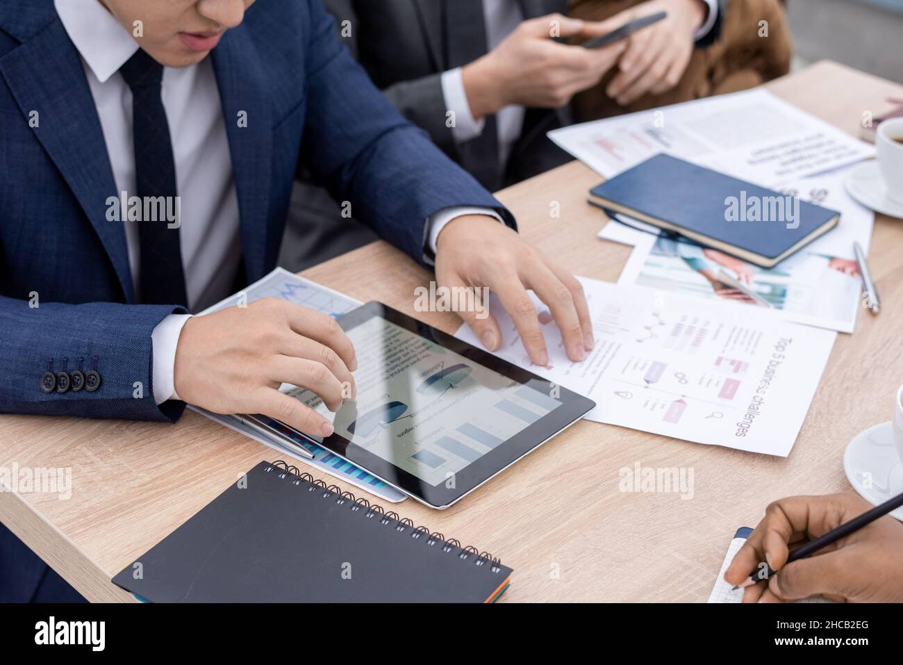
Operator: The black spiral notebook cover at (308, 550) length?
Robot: Best guess, 10.9in.
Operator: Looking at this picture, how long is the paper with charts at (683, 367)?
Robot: Roughly 12.2in.
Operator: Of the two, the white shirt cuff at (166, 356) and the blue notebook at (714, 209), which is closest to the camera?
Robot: the white shirt cuff
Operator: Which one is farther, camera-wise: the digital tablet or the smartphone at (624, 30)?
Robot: The smartphone.
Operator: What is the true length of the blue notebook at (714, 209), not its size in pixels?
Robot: around 9.8in
